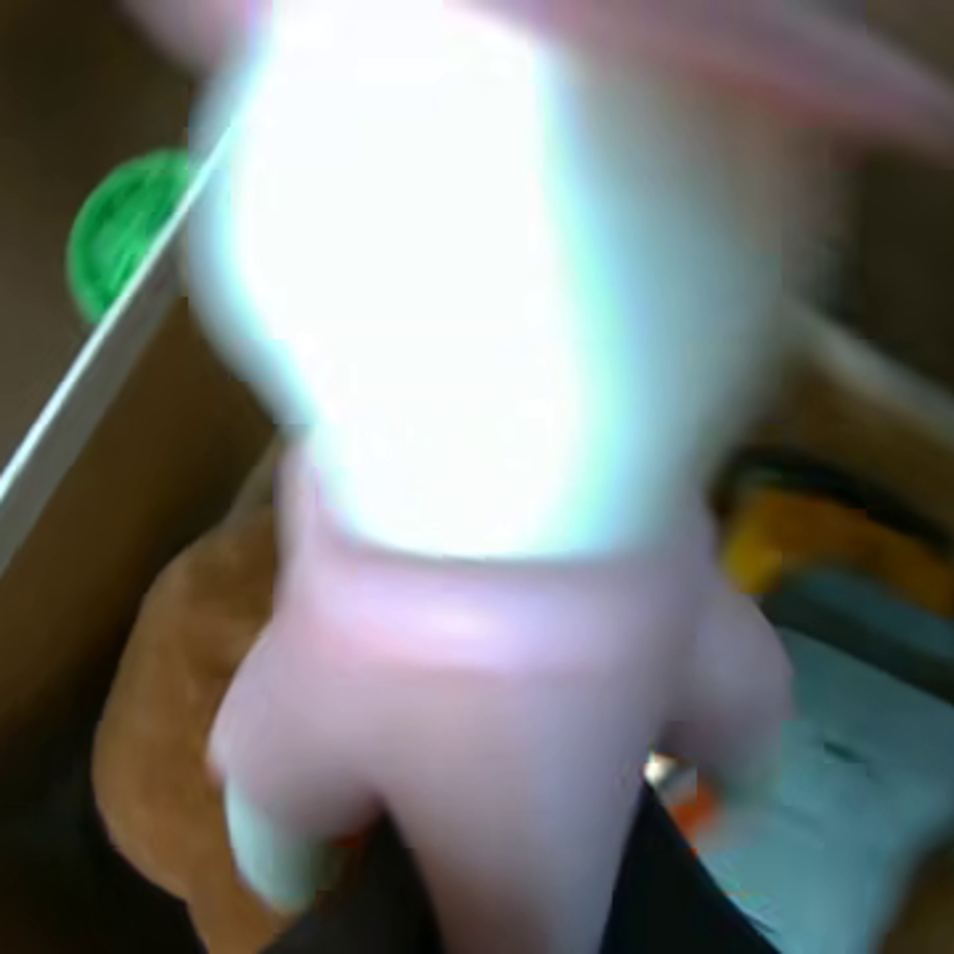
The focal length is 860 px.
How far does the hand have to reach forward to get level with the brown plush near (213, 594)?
7.5 centimeters
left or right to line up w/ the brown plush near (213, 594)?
Left
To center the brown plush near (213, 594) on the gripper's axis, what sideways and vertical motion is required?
Left by 6.2 centimeters / down by 2.3 centimeters
